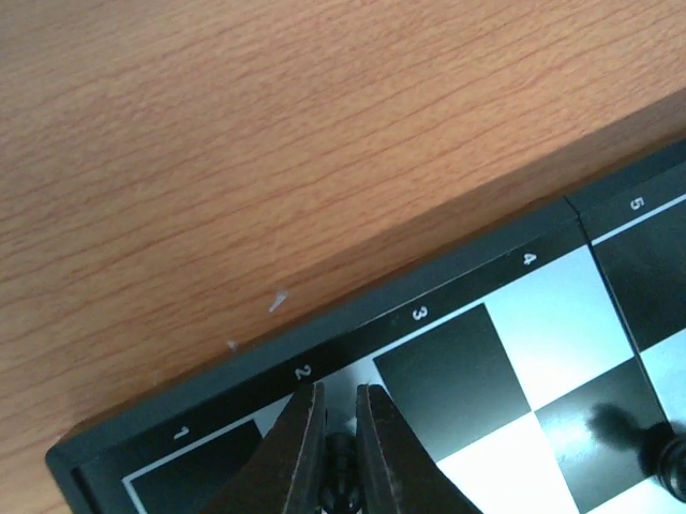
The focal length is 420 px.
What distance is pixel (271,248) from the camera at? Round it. 0.11m.
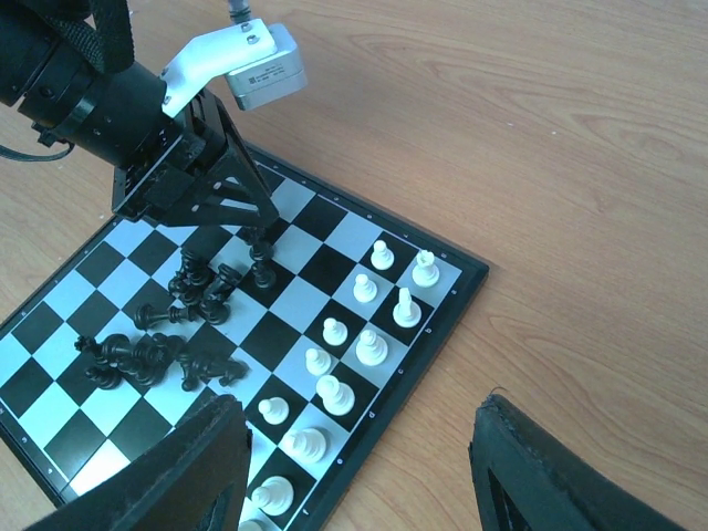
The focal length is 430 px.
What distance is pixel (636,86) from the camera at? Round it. 0.36m.
